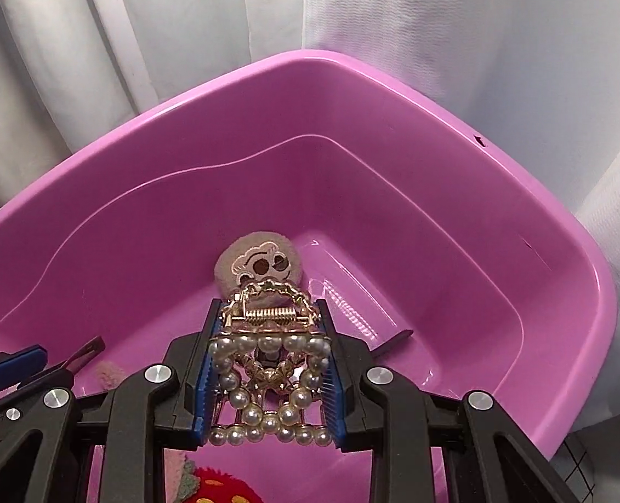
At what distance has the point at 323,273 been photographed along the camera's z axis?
0.32 meters

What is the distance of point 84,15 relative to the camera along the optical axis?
0.23 meters

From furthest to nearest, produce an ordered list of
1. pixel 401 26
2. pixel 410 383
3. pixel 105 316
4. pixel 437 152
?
pixel 105 316 > pixel 437 152 > pixel 401 26 > pixel 410 383

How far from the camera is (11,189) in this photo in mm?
288

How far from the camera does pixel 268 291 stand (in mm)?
110

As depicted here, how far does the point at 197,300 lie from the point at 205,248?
0.06m

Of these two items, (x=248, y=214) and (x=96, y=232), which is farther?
(x=248, y=214)

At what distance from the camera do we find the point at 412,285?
25.4 centimetres

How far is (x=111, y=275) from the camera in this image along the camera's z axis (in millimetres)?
222

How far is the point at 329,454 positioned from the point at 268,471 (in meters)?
0.05

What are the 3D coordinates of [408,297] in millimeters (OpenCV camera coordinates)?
(81, 38, 267)

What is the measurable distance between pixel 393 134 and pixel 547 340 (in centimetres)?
14.5

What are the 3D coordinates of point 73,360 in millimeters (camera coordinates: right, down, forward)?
(-208, 103, 238)

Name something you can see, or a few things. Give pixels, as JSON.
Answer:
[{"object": "black-gridded white cloth", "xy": [578, 468]}]

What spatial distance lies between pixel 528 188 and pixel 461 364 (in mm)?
151

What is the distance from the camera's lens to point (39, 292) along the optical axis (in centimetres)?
18.1

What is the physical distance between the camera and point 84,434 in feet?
0.19

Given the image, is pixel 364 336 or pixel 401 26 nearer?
pixel 401 26
